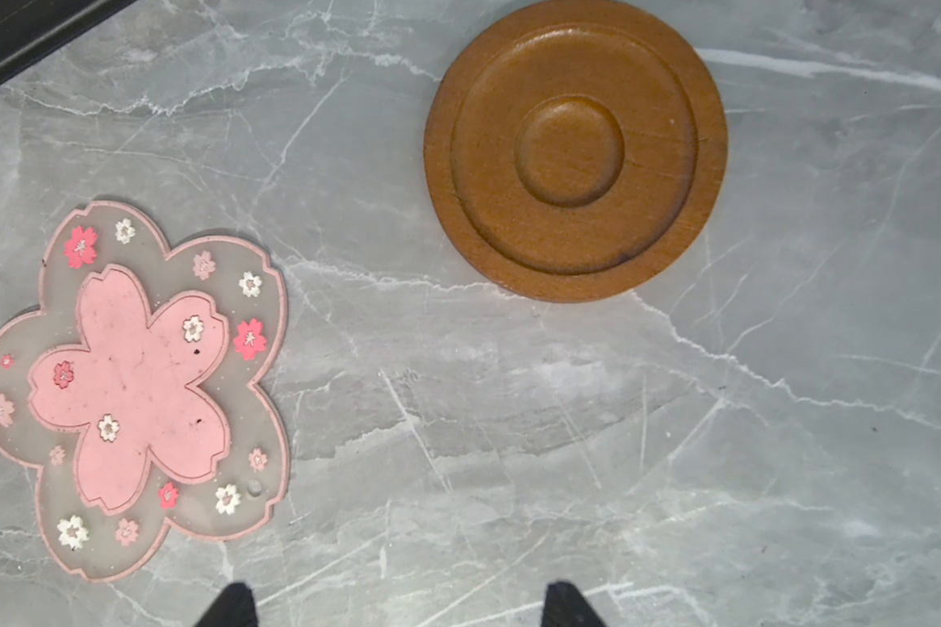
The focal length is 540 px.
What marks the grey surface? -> It has thin white, marble-like veins running across it.
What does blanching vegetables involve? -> Brief boiling, then cooling in ice water
How far is the brown wooden coaster at (575, 148) from where the picture was taken? No need to be exact. -> About 8 in.
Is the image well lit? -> Yes, fairly evenly lit
For a two-finger grasp, how wide is the brown wooden coaster at (575, 148)? No need to be exact. -> About 4 in.
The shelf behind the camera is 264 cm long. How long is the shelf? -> 264 cm
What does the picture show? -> A pink flower-shaped mat and a round brown wooden coaster lie on a grey marble-look surface, with dark gripper tips at the bottom edge.
